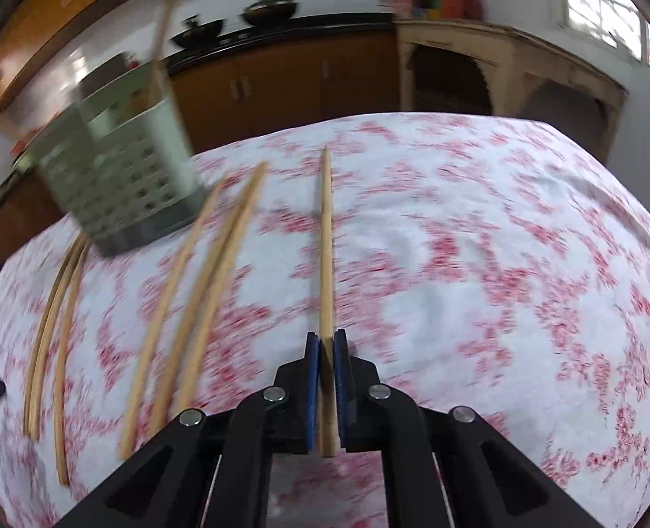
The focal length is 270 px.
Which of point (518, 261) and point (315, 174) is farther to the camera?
point (315, 174)

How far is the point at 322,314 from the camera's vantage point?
0.140 metres

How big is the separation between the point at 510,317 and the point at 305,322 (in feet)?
0.376

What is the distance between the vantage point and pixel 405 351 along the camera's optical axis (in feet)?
0.403

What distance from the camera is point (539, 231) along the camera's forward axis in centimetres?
16.3

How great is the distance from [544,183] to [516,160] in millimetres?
46

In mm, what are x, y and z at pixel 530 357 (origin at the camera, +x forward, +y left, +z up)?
(107, -109, -48)

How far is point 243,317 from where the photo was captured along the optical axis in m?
0.146

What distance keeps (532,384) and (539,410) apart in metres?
0.015

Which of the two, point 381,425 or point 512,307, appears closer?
point 381,425

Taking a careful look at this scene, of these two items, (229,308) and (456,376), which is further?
(229,308)

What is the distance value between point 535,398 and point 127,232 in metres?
0.311

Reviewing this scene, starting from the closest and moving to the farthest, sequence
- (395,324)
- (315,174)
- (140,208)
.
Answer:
(395,324), (140,208), (315,174)

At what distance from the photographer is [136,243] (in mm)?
202

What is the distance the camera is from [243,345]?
5.30 inches

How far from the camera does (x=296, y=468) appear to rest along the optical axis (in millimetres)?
92

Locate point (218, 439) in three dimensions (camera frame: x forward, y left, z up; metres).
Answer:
(0.059, 0.029, -0.048)

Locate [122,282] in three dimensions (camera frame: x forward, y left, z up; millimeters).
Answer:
(178, 166, -14)

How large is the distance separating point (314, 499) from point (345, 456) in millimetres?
24

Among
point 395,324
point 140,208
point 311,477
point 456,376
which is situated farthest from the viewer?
point 140,208

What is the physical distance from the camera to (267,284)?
15.9cm

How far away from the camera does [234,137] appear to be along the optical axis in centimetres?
123.2

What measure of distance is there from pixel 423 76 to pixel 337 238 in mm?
1359
